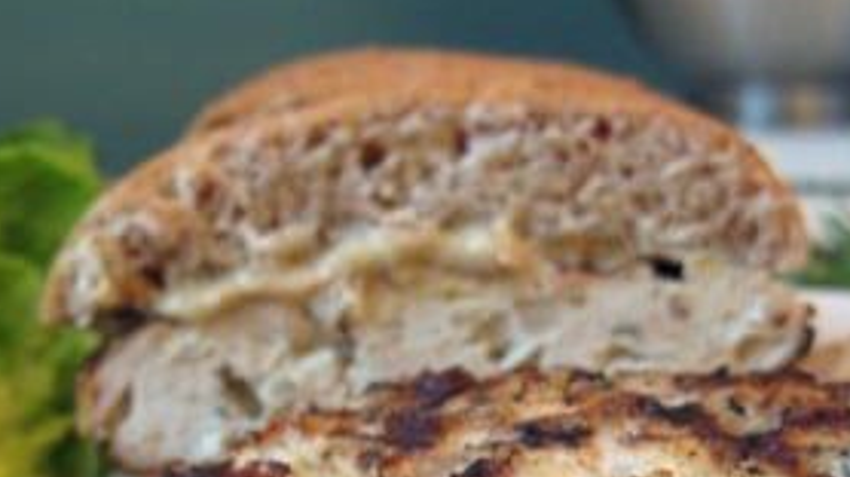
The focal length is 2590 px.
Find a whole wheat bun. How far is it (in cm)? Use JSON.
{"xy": [417, 246], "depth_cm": 36.9}
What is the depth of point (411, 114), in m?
0.36
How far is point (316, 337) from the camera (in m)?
0.38
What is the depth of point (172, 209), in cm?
36.6
